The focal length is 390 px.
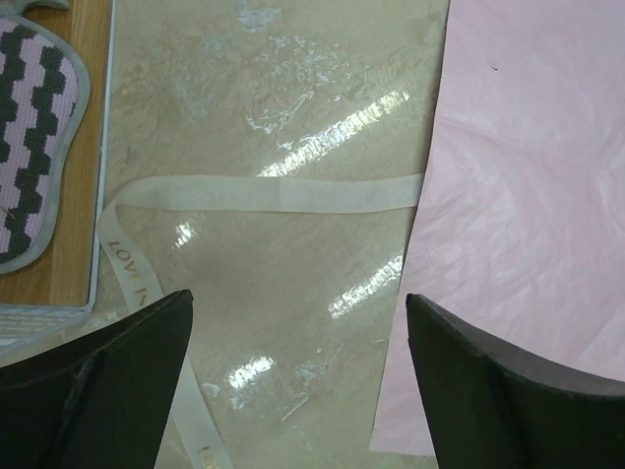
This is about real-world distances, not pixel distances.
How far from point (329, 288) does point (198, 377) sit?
0.115m

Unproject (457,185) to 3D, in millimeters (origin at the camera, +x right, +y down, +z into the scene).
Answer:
(117, -39, 309)

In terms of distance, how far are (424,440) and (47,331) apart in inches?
11.01

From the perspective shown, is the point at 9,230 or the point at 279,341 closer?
the point at 9,230

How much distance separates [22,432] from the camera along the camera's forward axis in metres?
0.063

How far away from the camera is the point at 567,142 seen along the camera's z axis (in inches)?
12.97

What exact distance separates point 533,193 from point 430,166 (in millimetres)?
100

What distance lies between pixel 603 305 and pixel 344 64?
0.313 metres

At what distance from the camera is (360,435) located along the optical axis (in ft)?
0.978

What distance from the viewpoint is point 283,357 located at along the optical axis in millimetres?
287

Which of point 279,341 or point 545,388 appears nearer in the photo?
point 545,388

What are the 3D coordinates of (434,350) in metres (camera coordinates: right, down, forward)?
(0.036, 0.034, 0.112)

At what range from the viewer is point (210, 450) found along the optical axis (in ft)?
0.906

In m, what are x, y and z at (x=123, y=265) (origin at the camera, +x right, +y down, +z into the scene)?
(-0.129, 0.021, 0.263)

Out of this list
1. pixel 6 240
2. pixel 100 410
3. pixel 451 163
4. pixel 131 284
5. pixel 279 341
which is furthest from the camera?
pixel 451 163

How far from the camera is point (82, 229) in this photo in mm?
248

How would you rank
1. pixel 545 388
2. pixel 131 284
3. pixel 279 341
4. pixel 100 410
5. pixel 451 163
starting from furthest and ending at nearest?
pixel 451 163, pixel 279 341, pixel 131 284, pixel 100 410, pixel 545 388

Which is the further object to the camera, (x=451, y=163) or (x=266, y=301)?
(x=451, y=163)

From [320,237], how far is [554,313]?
0.726ft

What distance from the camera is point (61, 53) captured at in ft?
0.764

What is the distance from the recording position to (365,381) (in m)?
0.299

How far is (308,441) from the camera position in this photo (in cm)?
29.0

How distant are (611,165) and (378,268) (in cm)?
24.1
